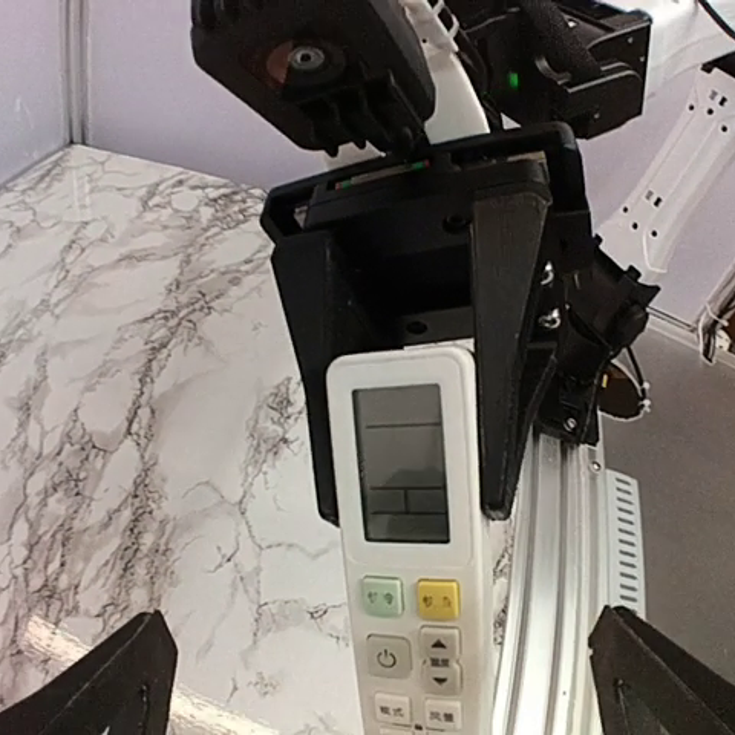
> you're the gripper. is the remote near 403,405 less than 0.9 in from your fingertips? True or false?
False
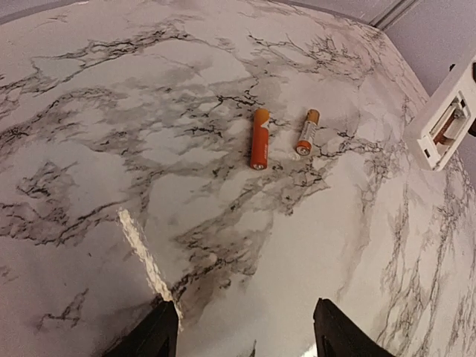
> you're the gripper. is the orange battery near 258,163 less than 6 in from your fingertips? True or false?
True
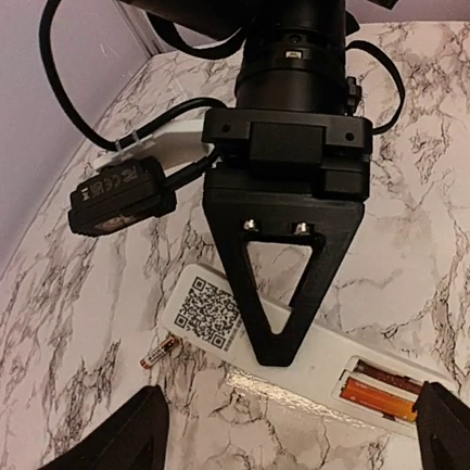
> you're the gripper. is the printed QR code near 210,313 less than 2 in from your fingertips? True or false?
False
